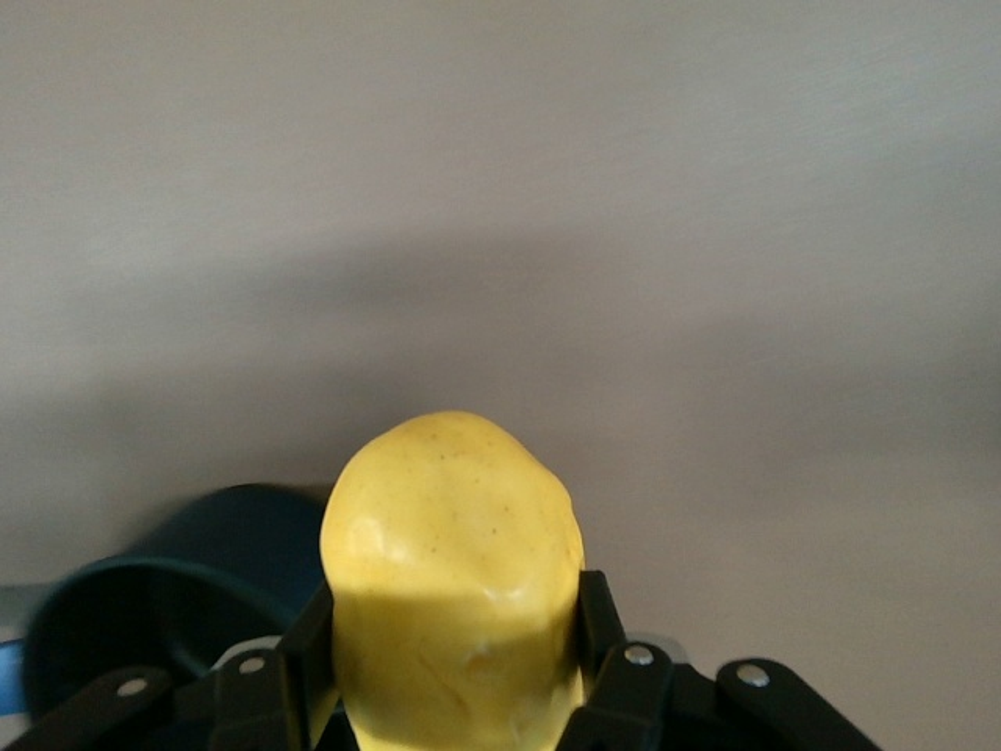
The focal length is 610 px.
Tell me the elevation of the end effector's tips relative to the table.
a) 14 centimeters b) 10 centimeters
a
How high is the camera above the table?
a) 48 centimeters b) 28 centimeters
b
